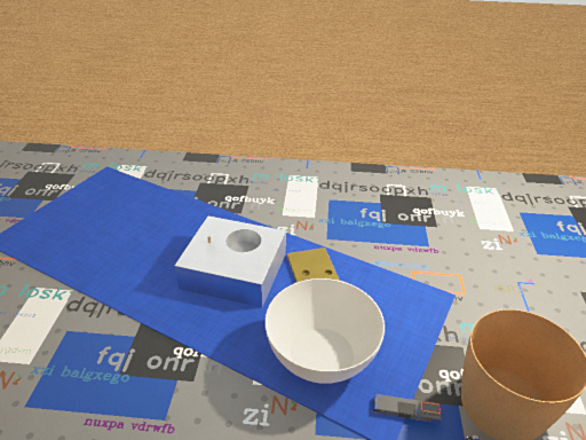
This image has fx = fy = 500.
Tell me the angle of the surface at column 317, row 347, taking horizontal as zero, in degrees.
0
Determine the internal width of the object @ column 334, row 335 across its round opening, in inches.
5.5
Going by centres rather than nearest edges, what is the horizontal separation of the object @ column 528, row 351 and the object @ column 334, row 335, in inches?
8.8
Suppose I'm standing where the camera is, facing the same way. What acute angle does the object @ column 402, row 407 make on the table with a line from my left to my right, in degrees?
10
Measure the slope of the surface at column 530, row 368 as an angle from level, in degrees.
80
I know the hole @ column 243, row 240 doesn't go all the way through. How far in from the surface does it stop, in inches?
1.0
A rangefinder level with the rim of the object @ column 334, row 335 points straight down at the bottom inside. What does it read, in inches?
2.5
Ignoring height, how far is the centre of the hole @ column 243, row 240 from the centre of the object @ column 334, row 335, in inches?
8.0
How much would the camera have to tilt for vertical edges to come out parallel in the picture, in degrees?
38
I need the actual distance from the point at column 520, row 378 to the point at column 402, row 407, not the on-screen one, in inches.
6.3
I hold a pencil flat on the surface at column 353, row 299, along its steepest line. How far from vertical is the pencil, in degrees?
16
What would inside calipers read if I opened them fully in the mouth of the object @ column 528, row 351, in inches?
4.6
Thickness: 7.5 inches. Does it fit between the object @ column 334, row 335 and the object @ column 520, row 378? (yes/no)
No.
